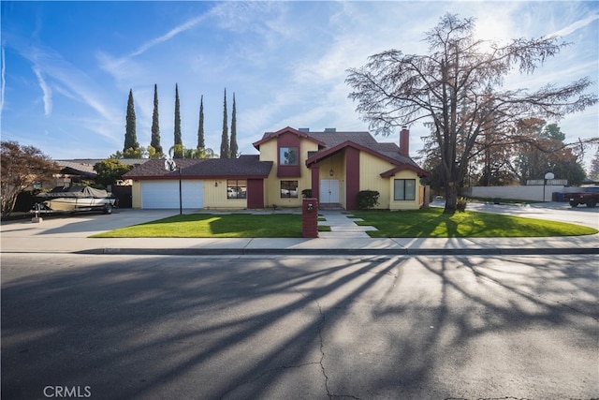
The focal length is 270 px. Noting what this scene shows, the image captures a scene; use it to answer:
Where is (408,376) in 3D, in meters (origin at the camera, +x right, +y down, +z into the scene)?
(1.00, 1.62, 2.52)

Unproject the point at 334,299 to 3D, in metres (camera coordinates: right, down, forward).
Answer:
(0.55, 1.57, 4.34)

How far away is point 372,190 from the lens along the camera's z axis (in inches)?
779

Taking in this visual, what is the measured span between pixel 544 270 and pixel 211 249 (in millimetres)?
7957

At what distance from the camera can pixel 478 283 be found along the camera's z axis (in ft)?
16.7

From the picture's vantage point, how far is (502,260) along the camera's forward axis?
6.82m

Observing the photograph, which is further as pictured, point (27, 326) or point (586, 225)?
point (586, 225)

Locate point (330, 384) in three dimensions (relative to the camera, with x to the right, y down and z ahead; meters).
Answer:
(0.27, 1.61, 2.41)

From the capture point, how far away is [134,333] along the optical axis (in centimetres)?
330

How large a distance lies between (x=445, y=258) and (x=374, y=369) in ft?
17.9

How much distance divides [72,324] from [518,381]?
497 cm

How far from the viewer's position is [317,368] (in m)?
2.63

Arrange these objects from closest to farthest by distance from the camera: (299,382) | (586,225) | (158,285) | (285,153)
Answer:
(299,382)
(158,285)
(586,225)
(285,153)

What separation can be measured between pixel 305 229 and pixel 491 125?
15.7 meters

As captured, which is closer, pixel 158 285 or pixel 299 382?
pixel 299 382

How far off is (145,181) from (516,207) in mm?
33097

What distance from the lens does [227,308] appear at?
399 centimetres

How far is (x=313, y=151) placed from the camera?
891 inches

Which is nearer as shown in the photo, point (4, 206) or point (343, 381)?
point (343, 381)

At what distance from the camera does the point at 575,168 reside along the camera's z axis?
139 ft

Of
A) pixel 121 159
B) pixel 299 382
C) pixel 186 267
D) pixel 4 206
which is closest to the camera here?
pixel 299 382

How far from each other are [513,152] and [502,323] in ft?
126

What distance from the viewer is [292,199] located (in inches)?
885
